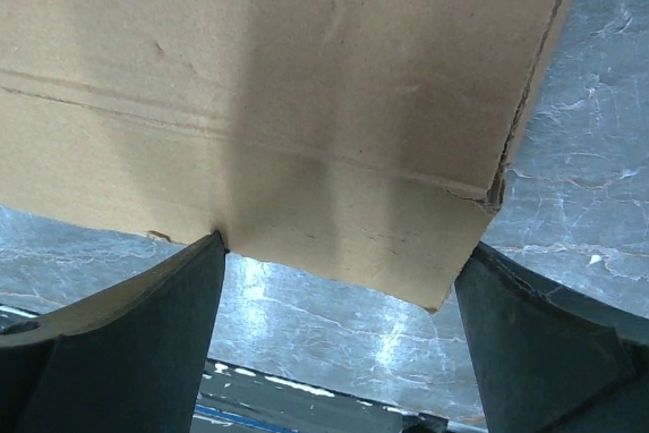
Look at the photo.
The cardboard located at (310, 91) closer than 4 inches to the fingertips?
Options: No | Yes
Yes
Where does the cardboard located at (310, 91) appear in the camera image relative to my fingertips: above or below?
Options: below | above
above
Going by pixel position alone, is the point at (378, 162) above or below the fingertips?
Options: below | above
above
